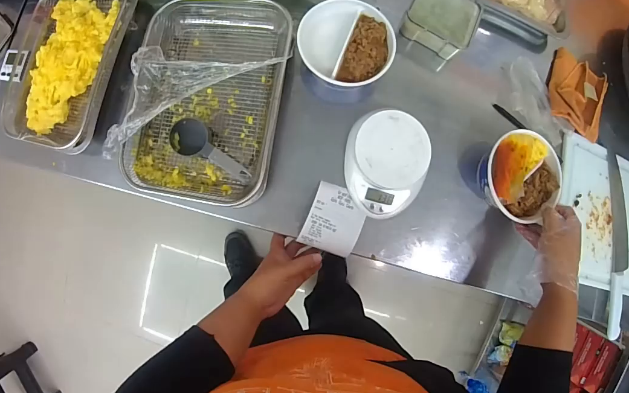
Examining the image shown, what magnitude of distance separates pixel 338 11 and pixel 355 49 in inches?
2.66

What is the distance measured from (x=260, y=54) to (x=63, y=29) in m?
0.35

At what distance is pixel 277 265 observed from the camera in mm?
515

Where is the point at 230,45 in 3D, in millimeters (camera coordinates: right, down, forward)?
(-122, -233, 524)

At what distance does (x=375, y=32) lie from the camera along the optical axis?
47.0cm

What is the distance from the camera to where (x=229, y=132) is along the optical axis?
1.729ft

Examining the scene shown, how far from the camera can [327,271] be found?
4.025ft

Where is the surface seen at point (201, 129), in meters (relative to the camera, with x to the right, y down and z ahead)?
(-0.150, -0.093, 0.480)

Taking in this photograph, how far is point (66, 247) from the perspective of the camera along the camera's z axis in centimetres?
125.4

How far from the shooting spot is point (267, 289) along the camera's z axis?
1.618 feet

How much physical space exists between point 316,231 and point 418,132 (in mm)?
201

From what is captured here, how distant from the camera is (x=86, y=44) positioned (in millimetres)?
492

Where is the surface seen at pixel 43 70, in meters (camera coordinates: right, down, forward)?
(-0.450, -0.233, 0.483)

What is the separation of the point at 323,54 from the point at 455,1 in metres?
0.23

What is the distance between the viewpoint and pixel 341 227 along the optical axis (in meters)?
0.53

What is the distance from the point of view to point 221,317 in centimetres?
47.3

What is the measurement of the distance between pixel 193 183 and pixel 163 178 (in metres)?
0.05
